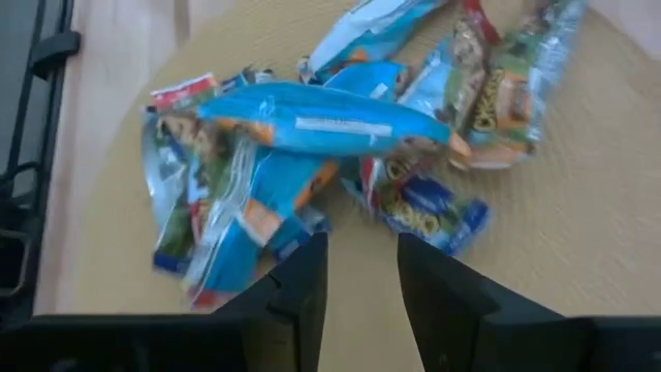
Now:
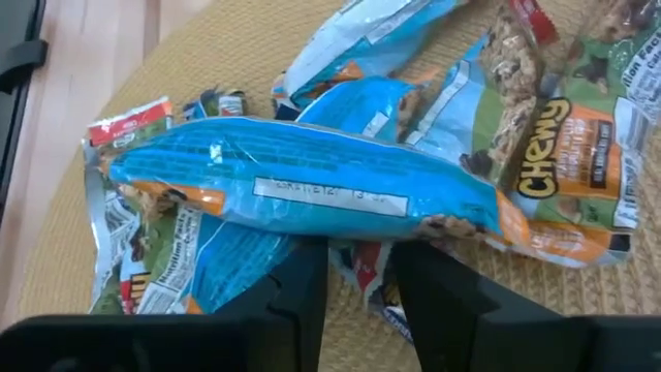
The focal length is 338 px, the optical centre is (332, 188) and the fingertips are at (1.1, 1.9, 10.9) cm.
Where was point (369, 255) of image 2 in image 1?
[368, 171]
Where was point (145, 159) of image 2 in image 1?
[222, 104]
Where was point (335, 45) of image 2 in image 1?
[347, 36]
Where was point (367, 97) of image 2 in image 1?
[372, 73]
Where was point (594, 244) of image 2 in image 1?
[515, 152]
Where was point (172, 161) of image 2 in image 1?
[241, 106]
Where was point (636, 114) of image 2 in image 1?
[542, 77]
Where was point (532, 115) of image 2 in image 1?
[482, 81]
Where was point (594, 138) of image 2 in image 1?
[517, 92]
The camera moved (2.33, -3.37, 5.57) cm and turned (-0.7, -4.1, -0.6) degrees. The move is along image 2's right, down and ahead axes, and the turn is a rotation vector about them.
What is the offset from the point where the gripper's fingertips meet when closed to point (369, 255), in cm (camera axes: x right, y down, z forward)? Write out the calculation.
Same point in image 1: (368, 171)
Lens distortion: small
Corrected for the turn = (368, 171) rotated by (0.7, 4.1, 0.6) degrees = (393, 167)
Parallax in y = 167 - 255 = -88 px
Pixels from centre = 167 - 188 = -21 px
Depth = (focal length × move down - pixels from centre × move ahead) / parallax = (338 × (-3.37) - (-21) × 5.57) / (-88) = (-1139.06 - (-116.97)) / (-88) = -1022.09 / (-88) = 11.6 cm
Right of the camera = (x - centre x) × depth / focal length = (369 - 332) × 11.6 / 338 = 1.3 cm
Down from the camera = (y - centre y) × depth / focal length = (255 - 188) × 11.6 / 338 = 2.3 cm
From the fingertips = (right, down, depth) - fingertips = (1.3, 2.3, 11.6) - (1.1, 1.9, 10.9) = (0.2, 0.4, 0.7) cm
Would closing now pinch that exact spot? yes
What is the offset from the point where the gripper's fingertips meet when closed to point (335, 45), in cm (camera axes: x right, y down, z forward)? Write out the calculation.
Same point in image 1: (347, 36)
Lens distortion: small
Corrected for the turn = (347, 36) rotated by (0.7, 4.1, 0.6) degrees = (373, 30)
Parallax in x = 373 - 335 = 38 px
Pixels from centre = 373 - 332 = 41 px
Depth = (focal length × move right - pixels from centre × move ahead) / parallax = (338 × 2.33 - 41 × 5.57) / 38 = (787.54 - 228.37) / 38 = 559.17 / 38 = 14.7 cm
Right of the camera = (x - centre x) × depth / focal length = (335 - 332) × 14.7 / 338 = 0.1 cm
Down from the camera = (y - centre y) × depth / focal length = (45 - 188) × 14.7 / 338 = -6.2 cm
From the fingertips = (right, down, depth) - fingertips = (0.1, -6.2, 14.7) - (1.1, 1.9, 10.9) = (-1.0, -8.1, 3.8) cm
Would closing now pinch that exact spot? no
